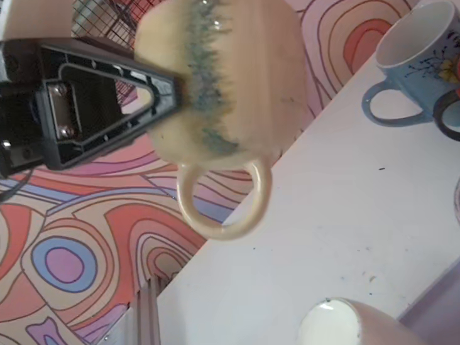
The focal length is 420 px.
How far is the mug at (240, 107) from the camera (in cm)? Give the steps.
Actual span ~ 7.4 cm
Edge pixels: (166, 120), (307, 96)
Span in the image = sqrt((307 - 166)**2 + (120 - 96)**2) = 143 px
Distance = focal length * actual span / span in the image = 420 * 7.4 / 143 = 21.7 cm
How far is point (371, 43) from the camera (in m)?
0.721
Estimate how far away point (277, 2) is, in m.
0.216
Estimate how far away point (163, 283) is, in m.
0.781
